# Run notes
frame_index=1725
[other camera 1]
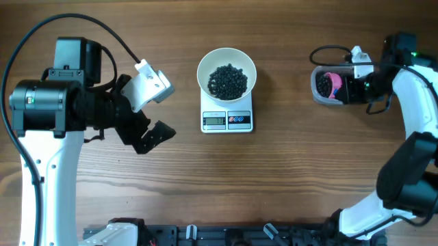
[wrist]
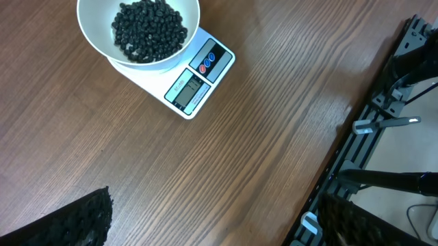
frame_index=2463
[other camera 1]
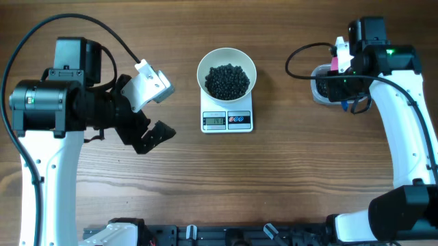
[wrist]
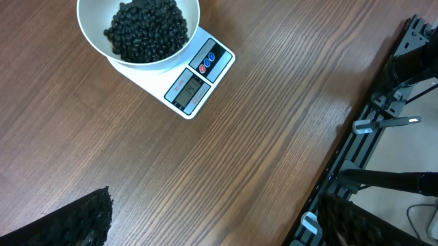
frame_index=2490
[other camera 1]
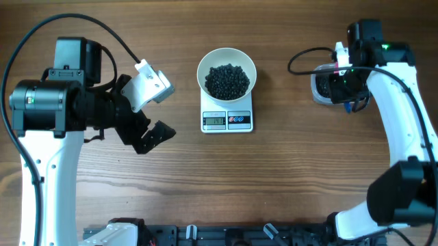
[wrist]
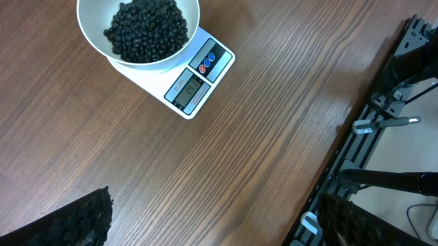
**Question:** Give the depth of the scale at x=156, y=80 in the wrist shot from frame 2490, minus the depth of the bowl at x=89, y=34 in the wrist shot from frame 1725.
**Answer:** 8.0 centimeters.

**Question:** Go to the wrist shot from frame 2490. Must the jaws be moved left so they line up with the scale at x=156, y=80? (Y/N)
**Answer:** Y.

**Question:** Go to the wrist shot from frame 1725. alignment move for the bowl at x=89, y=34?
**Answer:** Left by 17.7 centimeters, then up by 5.0 centimeters.

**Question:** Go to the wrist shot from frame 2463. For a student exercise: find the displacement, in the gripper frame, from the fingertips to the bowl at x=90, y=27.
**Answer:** Left by 18.3 centimeters, then up by 5.7 centimeters, then forward by 26.8 centimeters.

